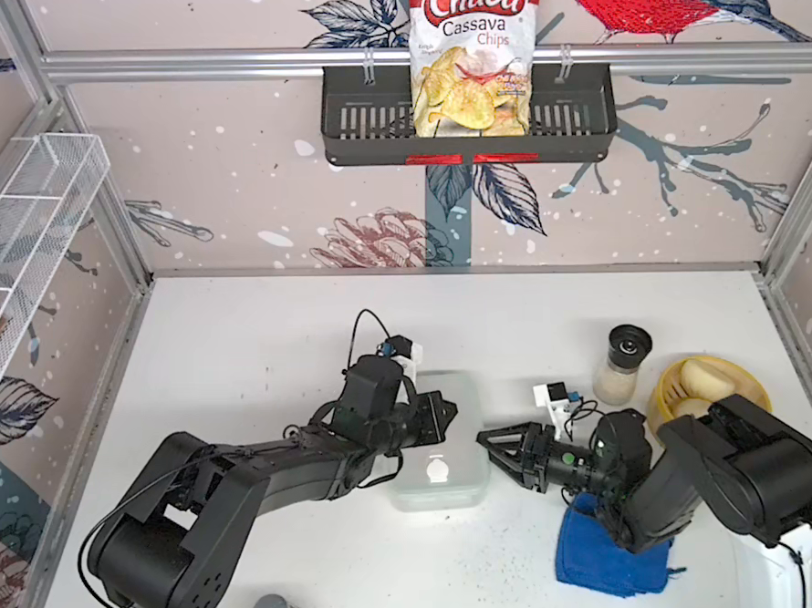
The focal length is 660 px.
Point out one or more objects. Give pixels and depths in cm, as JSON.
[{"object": "salt grinder black top", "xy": [629, 345], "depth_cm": 97.7}, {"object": "aluminium horizontal frame bar", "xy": [57, 63], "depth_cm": 94.2}, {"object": "red cassava chips bag", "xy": [472, 6], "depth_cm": 86.5}]
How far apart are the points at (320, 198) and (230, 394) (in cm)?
37.5
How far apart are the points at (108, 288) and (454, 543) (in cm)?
75.7
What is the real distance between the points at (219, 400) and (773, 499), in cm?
79.3
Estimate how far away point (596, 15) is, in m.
0.944
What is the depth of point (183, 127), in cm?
105.7
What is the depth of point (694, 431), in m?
0.623
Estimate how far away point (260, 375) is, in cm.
107.8
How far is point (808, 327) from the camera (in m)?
1.181
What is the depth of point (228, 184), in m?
1.137
